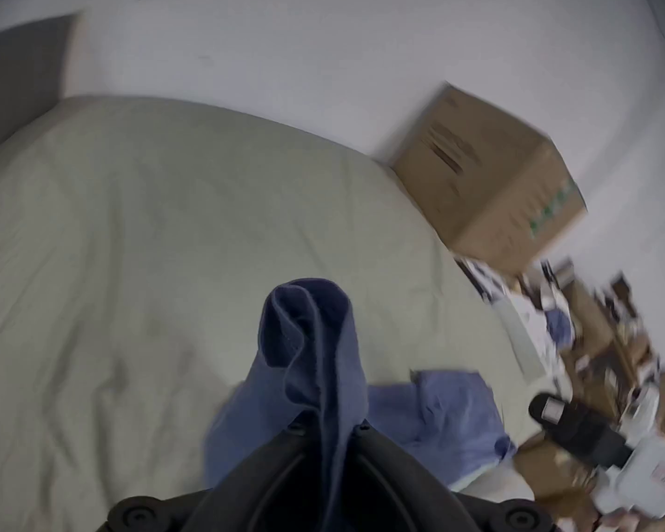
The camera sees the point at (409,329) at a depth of 0.45 metres.
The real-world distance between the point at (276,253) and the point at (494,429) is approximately 0.47 metres.
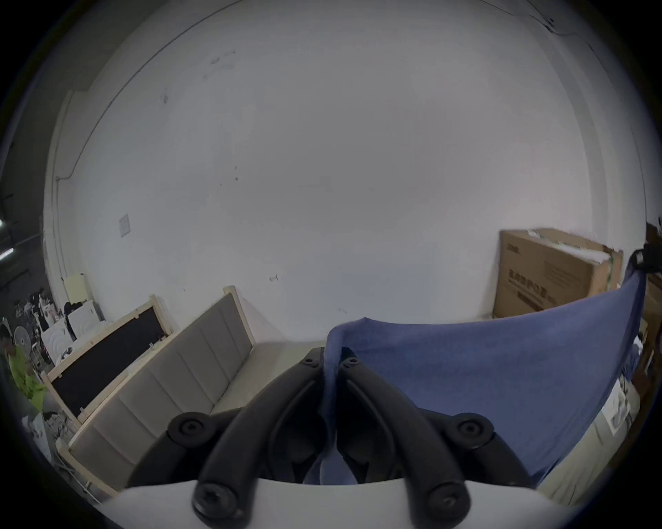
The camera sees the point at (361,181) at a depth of 0.83 metres.
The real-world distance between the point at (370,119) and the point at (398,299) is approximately 0.89 metres.
